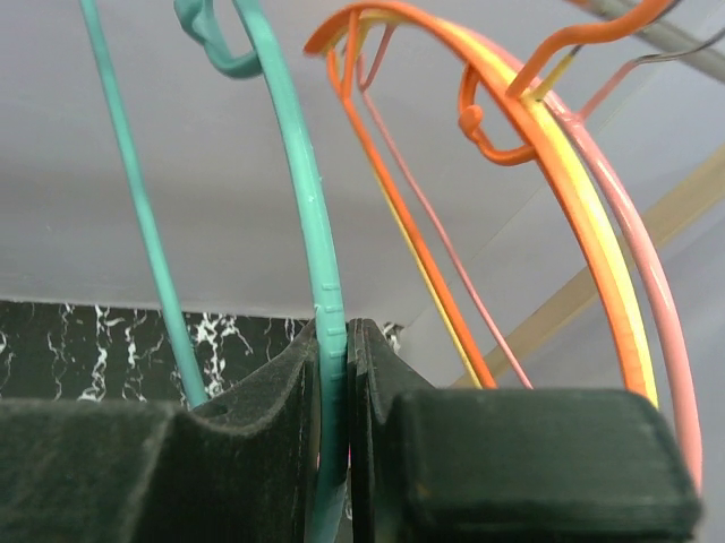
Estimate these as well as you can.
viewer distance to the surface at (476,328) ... 63.3 cm
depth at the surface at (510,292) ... 58.8 cm
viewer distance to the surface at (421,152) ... 50.5 cm
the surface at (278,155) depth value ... 48.0 cm
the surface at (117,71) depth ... 38.4 cm
